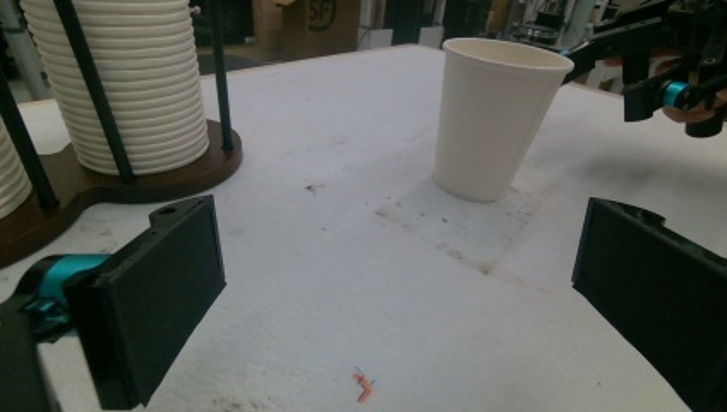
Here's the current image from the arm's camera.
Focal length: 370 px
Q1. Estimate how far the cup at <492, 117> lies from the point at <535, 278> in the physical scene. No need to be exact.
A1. 92 millimeters

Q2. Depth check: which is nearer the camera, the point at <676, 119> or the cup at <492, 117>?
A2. The cup at <492, 117>

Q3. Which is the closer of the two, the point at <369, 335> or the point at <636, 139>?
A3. The point at <369, 335>

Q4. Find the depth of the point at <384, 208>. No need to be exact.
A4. 232 millimeters

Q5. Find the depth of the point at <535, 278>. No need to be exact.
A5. 193 millimeters

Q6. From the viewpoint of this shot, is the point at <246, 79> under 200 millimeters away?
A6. No

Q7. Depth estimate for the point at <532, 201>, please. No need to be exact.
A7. 258 millimeters

